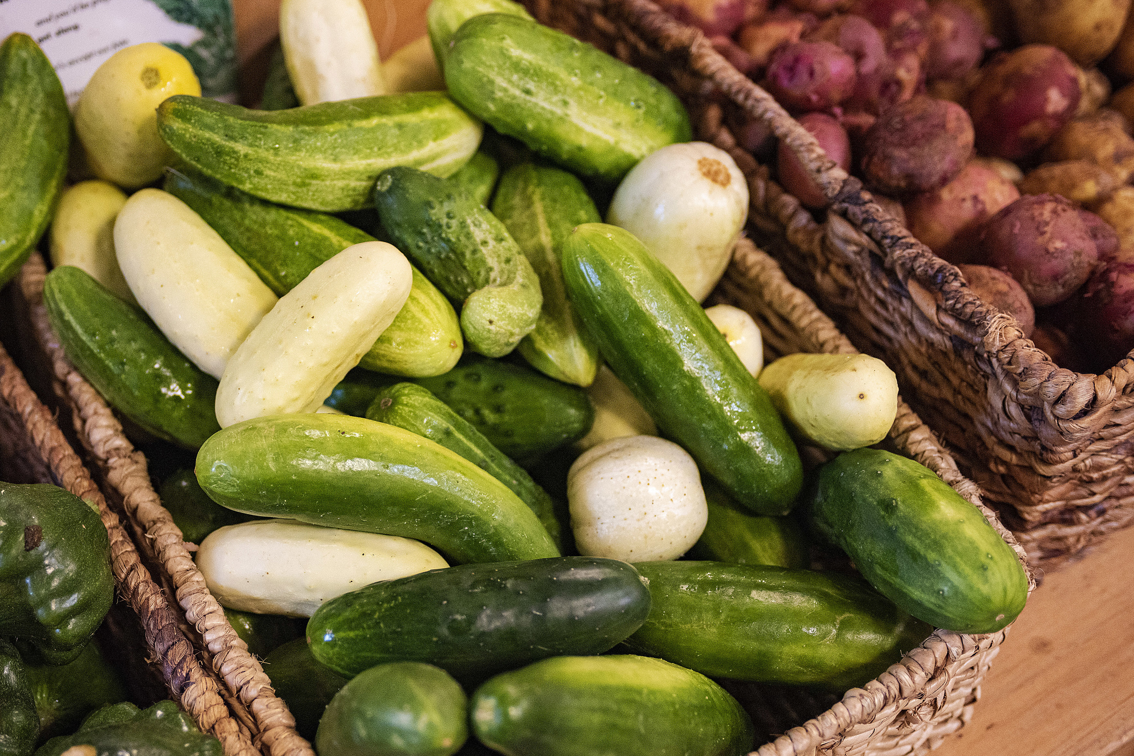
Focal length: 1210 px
Prompt: Compared with the red potato at (1046, 246), is the green cucumber at (368, 484) farther from the camera? Reply YES or NO.
Response: NO

Prompt: Please determine whether point (1057, 661) is closer to the camera than point (674, 601). Reply YES or NO.
Response: NO

Prompt: What's the straight distance from the small round white squash at (686, 211) over to the red potato at (1046, 246), in millimeters? Tell me briefly.
Response: approx 177 millimeters

Prompt: The brown potato at (1070, 182) is how far from the camera, in millimeters? Tell me briefly.
Response: 648 millimeters from the camera.

Prompt: Can you estimate how far the brown potato at (1070, 182) is from the green cucumber at (368, 484), in millimeters? Tell me briefly.
Response: approx 429 millimeters

Prompt: How far off is the small round white squash at (686, 211) from whoever took this picture, in millimeters? Tell me briefly.
Response: About 589 millimeters.

